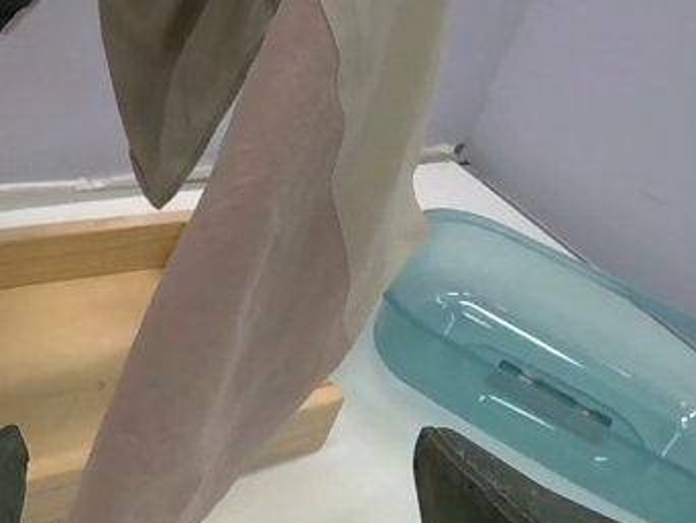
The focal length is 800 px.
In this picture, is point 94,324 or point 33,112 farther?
point 33,112

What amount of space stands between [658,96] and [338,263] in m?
0.76

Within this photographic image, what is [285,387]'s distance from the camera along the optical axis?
31.8cm

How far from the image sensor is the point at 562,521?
95 mm

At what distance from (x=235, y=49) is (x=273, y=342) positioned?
0.589 ft

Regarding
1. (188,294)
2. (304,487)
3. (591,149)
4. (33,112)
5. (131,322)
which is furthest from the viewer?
(591,149)

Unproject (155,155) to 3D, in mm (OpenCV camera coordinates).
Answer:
(-109, -59, 448)

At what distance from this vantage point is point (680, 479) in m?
0.56

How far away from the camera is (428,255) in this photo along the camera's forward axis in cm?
75.5

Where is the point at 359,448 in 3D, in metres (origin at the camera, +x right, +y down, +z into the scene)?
(0.008, 0.140, 0.590)

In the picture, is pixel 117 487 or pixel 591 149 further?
pixel 591 149

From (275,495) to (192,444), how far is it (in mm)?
271

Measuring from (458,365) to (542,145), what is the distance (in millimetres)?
548

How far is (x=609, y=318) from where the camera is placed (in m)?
0.76

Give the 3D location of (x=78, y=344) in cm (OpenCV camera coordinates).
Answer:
(-20.2, 6.2, 57.6)

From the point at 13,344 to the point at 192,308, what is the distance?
0.36m

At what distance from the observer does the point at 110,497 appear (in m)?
0.27

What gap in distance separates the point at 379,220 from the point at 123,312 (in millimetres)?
384

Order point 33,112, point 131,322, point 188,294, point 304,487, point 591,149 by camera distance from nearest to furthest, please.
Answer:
point 188,294 < point 304,487 < point 131,322 < point 33,112 < point 591,149

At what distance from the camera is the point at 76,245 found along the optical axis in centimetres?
61.9

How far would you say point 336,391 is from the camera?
553mm

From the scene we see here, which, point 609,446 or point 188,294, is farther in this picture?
point 609,446

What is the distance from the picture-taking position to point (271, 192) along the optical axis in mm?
248
